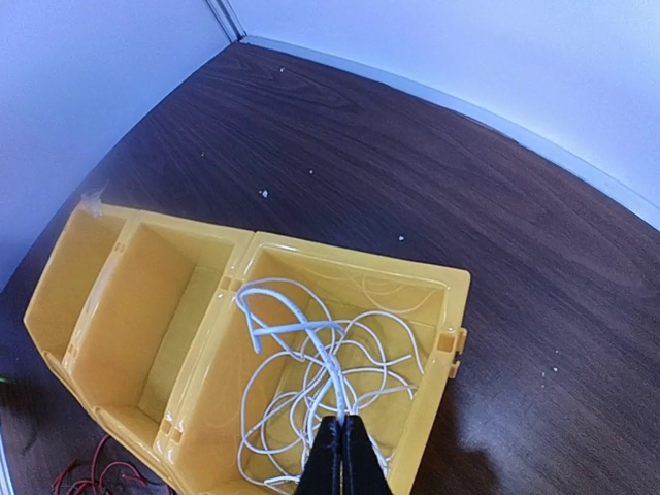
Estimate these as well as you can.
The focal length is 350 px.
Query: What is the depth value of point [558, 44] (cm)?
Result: I'd say 19.0cm.
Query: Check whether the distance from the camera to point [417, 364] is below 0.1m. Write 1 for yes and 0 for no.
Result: 0
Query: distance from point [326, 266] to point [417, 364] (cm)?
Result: It's about 8.8cm.
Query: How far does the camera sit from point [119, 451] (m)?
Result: The depth is 0.237m.
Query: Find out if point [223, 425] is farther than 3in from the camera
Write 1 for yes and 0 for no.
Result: 1
